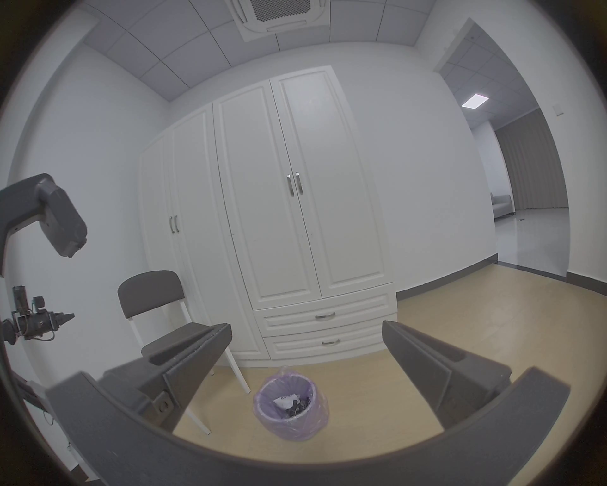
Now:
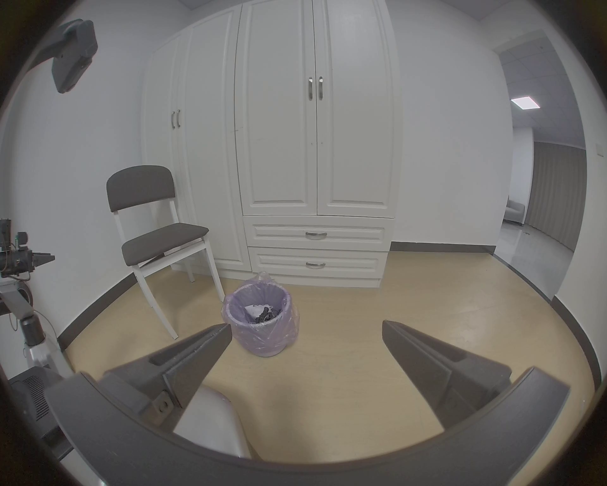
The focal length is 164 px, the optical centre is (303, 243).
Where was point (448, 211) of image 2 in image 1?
[441, 244]
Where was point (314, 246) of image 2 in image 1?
[326, 326]
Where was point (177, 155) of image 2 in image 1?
[180, 259]
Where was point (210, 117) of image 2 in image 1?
[206, 223]
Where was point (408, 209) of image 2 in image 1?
[404, 257]
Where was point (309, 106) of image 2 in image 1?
[293, 202]
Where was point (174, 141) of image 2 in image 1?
[176, 245]
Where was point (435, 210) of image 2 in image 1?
[429, 249]
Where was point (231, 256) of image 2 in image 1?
[248, 347]
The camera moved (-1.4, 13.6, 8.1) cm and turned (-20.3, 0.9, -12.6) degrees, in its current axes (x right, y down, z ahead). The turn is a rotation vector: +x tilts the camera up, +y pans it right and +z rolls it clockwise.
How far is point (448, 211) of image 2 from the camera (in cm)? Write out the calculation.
Match in image 1: (441, 244)
Lens distortion: too large to triangulate
Estimated depth ~ 115.6 cm
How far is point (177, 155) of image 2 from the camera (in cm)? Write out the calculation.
Match in image 1: (180, 259)
Lens distortion: too large to triangulate
Estimated depth ~ 74.7 cm
